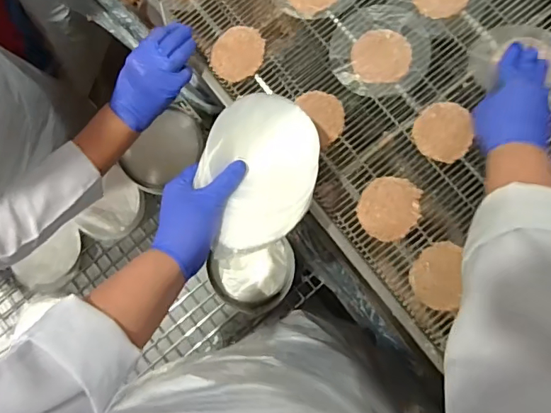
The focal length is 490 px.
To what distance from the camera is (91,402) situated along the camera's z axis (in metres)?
0.402

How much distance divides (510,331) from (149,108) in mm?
434

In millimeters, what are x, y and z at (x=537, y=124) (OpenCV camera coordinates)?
(284, -93, 558)

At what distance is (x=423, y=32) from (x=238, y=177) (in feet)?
1.011

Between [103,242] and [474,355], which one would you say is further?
[103,242]

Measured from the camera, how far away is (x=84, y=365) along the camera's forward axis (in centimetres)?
39.9

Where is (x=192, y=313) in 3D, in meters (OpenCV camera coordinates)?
(-0.151, 0.184, 0.900)

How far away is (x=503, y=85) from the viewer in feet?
1.882

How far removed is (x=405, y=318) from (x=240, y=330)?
0.354 meters

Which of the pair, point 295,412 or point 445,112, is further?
point 445,112

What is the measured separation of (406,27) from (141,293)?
45.3cm

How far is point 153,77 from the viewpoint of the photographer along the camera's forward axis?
56.8 centimetres

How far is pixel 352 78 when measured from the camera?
619mm

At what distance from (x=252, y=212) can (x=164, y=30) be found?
0.847 feet

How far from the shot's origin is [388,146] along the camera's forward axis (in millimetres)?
617

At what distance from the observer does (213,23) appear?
24.84 inches

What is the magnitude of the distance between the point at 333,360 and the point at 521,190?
31.4 centimetres

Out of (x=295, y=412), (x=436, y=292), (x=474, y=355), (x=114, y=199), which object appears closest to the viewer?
(x=295, y=412)

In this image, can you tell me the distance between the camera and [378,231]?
0.606 m

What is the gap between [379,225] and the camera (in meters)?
0.605

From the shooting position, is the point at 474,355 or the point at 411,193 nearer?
the point at 474,355

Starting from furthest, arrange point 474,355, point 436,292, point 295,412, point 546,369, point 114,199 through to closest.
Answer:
point 114,199, point 436,292, point 474,355, point 546,369, point 295,412

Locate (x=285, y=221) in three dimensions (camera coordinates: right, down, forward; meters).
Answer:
(0.009, 0.012, 0.500)
